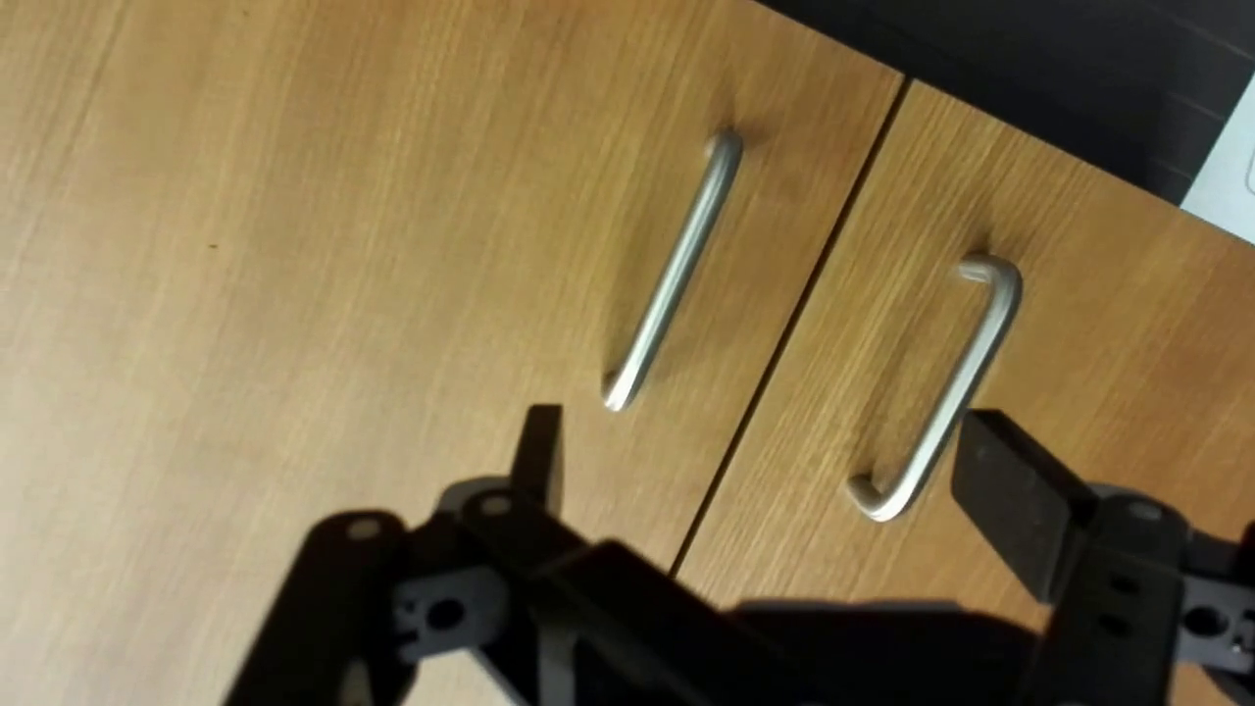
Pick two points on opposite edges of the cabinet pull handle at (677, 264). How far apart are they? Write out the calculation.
Real span ≈ 10.1 cm
Endpoints: (614, 411), (735, 130)
Apparent span = √((735 − 614)² + (411 − 130)²) = 306 px
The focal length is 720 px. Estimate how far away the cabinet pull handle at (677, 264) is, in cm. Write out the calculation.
Depth = focal length × real span ÷ apparent span = 720 × 10.1 ÷ 306 = 23.8 cm
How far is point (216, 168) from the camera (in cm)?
24.7
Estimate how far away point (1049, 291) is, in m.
0.271
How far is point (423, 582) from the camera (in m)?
0.107
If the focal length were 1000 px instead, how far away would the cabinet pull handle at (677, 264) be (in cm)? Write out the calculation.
Depth = focal length × real span ÷ apparent span = 1000 × 10.1 ÷ 306 = 33.0 cm
